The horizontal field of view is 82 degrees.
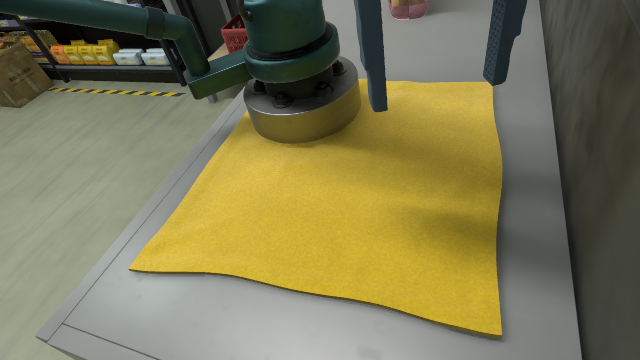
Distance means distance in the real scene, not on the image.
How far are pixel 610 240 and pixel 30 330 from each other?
1.74 metres

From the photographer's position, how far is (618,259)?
0.683 ft

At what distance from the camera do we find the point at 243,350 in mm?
279

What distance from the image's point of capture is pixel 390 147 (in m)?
0.41

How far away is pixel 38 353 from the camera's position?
4.157 feet

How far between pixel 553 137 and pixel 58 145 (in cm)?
263.5

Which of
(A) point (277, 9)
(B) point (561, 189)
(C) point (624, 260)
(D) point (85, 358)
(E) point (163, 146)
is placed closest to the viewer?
(C) point (624, 260)

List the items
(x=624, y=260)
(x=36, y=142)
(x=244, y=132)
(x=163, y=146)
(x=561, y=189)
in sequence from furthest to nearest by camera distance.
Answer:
1. (x=36, y=142)
2. (x=163, y=146)
3. (x=244, y=132)
4. (x=561, y=189)
5. (x=624, y=260)

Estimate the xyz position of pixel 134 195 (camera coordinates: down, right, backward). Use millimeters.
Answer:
(75, -900, -1780)

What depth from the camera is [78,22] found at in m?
0.34

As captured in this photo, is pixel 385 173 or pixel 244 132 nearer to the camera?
pixel 385 173

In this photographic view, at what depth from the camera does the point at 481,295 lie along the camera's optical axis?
0.27 meters

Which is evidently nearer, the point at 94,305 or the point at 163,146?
the point at 94,305

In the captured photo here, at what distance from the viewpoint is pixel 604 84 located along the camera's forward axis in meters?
0.26

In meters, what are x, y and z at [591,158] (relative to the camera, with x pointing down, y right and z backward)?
(-0.016, 0.202, -0.272)

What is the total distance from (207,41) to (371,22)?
2.73 meters

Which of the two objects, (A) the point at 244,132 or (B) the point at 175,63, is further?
(B) the point at 175,63

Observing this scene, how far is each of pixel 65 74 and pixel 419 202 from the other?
11.219ft

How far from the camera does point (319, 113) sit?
1.364 feet

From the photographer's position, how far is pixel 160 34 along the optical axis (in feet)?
1.24

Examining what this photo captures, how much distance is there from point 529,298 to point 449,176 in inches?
5.19

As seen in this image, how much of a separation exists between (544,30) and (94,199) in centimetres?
195.3

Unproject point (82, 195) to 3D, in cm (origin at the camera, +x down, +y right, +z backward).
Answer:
(7.8, -120.0, -185.3)
